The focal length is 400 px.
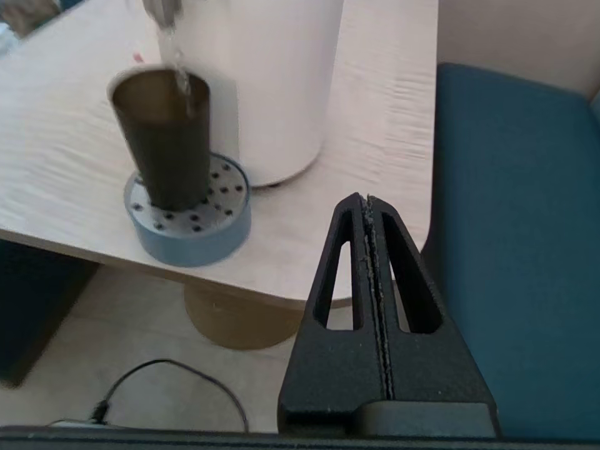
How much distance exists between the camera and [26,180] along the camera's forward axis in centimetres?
47.0

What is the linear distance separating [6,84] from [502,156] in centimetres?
105.5

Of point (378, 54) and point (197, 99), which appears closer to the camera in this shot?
point (197, 99)

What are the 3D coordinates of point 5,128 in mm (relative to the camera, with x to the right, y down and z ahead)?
(-366, -120, 521)

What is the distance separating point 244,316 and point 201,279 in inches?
30.77

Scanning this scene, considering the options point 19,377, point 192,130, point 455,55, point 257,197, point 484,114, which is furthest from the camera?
point 455,55

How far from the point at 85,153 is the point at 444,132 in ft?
2.995

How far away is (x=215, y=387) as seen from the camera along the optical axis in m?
1.042

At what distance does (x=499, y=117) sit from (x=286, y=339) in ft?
2.944

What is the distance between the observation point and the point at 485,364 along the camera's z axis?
68.9cm

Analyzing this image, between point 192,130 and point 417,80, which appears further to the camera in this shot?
point 417,80

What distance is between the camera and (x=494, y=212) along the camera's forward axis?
91.4 centimetres

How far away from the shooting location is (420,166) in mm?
535

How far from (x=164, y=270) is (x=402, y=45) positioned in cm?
60.0

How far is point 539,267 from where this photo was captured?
2.698ft

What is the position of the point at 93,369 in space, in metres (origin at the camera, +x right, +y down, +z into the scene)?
(-0.530, 0.371, 1.063)

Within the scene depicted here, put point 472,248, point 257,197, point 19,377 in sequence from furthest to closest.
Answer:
point 19,377, point 472,248, point 257,197

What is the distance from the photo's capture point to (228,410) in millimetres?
1009

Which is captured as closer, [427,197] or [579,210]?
[427,197]

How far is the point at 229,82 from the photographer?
0.371 m

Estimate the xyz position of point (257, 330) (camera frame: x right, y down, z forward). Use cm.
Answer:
(-11.8, 29.5, 113.6)

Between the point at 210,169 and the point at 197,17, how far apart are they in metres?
0.151

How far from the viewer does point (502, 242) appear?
2.819ft
